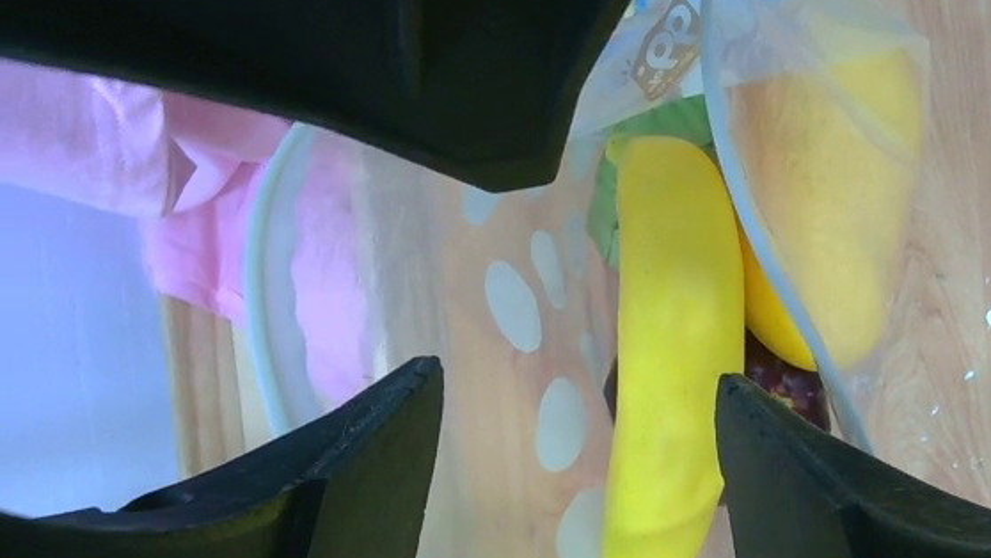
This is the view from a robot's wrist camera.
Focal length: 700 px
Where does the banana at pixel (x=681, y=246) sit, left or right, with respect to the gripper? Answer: Right
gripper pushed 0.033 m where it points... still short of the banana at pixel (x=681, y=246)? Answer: Yes
